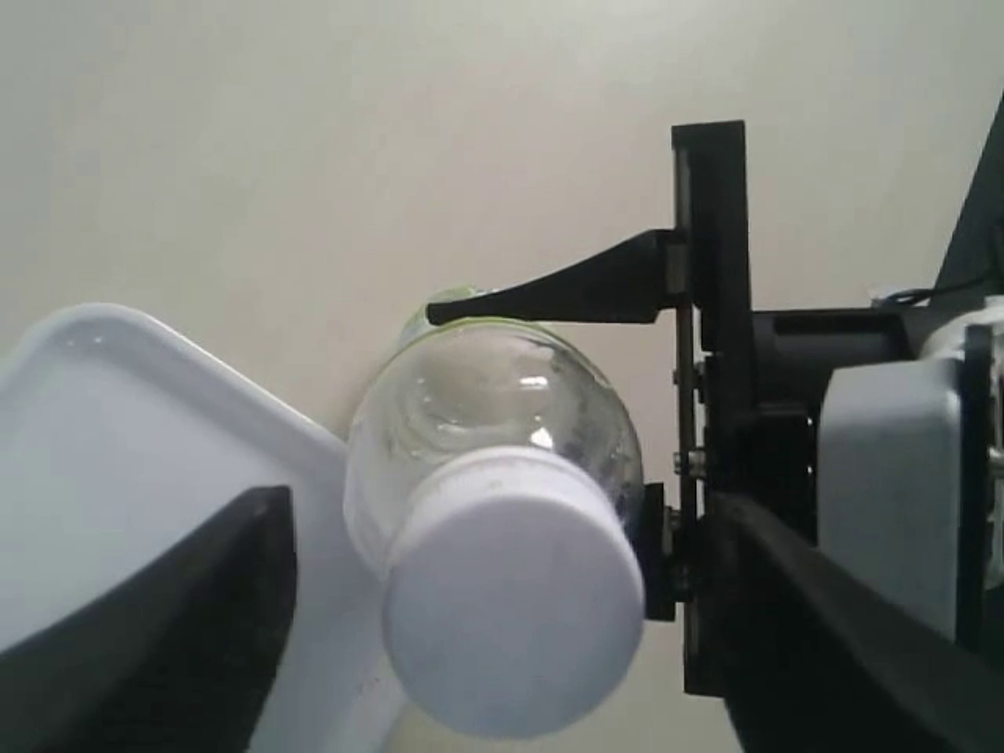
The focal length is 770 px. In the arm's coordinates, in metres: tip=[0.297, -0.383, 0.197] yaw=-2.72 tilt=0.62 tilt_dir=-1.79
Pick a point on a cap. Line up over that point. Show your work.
Cap: pixel (515, 593)
Where the gripper would land: (509, 547)
Gap right in the picture ≈ -0.005 m
Gap up in the picture ≈ -0.004 m
Picture right, in the arm's axes = (cos(yaw), sin(yaw)) = (cos(-2.72), sin(-2.72)) = (-0.912, -0.409)
Picture up, in the arm's axes = (-sin(yaw), cos(yaw)) = (0.409, -0.912)
Move = gap right × picture right + gap up × picture up = -0.005 × (-0.912, -0.409) + (-0.004) × (0.409, -0.912) = (0.003, 0.006) m
Goal = tip + move = (0.297, -0.383) + (0.003, 0.006) = (0.300, -0.377) m
Length of the move = √(0.003² + 0.006²) = 0.007 m
Lined up to begin with (within 0.02 m)? 0.007 < 0.02, so yes
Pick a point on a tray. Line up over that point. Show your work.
Tray: pixel (112, 425)
Where the gripper would land: (509, 547)
Gap right in the picture ≈ -0.068 m
Gap up in the picture ≈ 0.020 m
Picture right, in the arm's axes = (cos(yaw), sin(yaw)) = (cos(-2.72), sin(-2.72)) = (-0.912, -0.409)
Picture up, in the arm's axes = (-sin(yaw), cos(yaw)) = (0.409, -0.912)
Move = gap right × picture right + gap up × picture up = -0.068 × (-0.912, -0.409) + 0.020 × (0.409, -0.912) = (0.070, 0.010) m
Goal = tip + move = (0.297, -0.383) + (0.070, 0.010) = (0.367, -0.373) m
Length of the move = √(0.070² + 0.010²) = 0.071 m
Lined up to begin with (within 0.02 m)? 0.071 ≥ 0.02, so no
